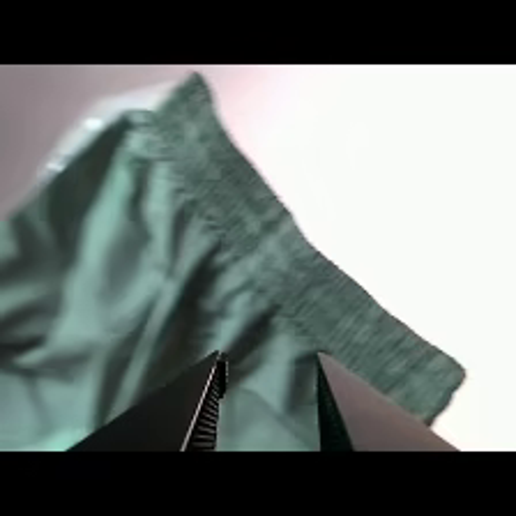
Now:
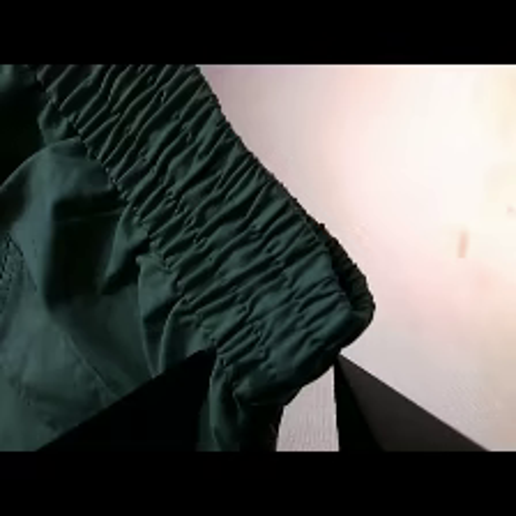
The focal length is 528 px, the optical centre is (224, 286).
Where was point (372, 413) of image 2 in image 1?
on the gripper
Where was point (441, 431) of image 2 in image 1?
on the gripper
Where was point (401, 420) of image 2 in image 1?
on the gripper
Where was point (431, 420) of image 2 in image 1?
on the gripper
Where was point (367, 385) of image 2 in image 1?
on the gripper
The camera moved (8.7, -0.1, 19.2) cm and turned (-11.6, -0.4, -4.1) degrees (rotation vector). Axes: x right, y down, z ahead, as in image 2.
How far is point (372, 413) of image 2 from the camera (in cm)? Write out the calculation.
Same point in image 1: it moves with the camera, so can't triangulate
Depth by eye ≈ 12.2 cm
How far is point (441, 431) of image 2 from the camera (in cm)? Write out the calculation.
Same point in image 1: it moves with the camera, so can't triangulate
Depth by eye ≈ 11.1 cm
